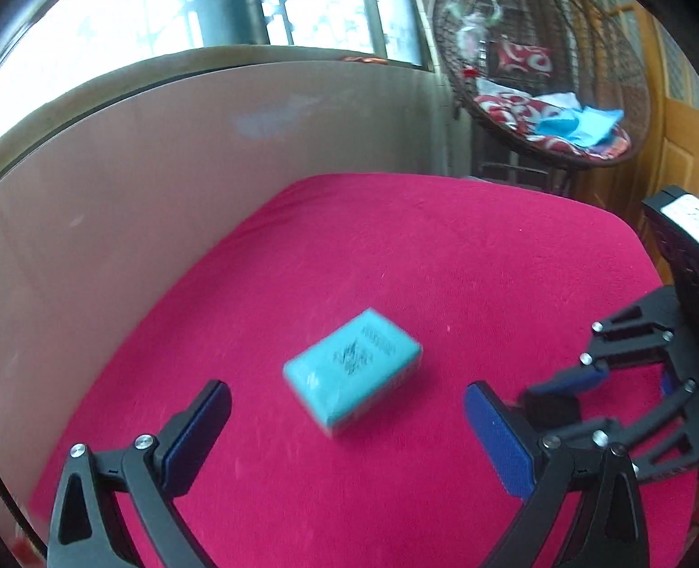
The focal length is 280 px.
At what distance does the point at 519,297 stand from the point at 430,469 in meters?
0.165

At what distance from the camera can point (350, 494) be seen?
12.6 cm

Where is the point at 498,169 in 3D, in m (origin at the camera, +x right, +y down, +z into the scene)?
(1.027, -0.810, 1.623)

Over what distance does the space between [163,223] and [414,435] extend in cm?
33.8

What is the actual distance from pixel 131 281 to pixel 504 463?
1.169 feet

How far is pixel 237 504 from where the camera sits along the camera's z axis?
0.406ft

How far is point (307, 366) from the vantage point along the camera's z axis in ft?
0.535

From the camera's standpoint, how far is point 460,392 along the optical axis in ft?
0.540

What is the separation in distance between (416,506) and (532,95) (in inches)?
61.95

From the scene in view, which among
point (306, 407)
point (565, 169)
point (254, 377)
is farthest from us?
point (565, 169)

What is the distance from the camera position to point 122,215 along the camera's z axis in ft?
0.738

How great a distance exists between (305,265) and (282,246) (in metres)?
0.058

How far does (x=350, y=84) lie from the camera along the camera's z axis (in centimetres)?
60.2

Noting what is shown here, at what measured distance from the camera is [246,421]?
0.170m

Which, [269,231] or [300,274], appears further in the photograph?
[269,231]

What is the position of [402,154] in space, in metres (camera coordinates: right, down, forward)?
(0.217, -0.536, 1.049)

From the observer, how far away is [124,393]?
0.194 m

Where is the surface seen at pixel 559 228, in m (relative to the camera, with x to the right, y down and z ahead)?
(0.269, -0.076, 0.280)

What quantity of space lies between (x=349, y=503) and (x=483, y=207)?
35.9 cm

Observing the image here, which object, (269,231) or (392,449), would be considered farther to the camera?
(269,231)

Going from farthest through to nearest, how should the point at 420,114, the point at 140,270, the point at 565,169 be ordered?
the point at 420,114
the point at 565,169
the point at 140,270

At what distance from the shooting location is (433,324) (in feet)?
0.693

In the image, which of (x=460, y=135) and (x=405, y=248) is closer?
(x=405, y=248)
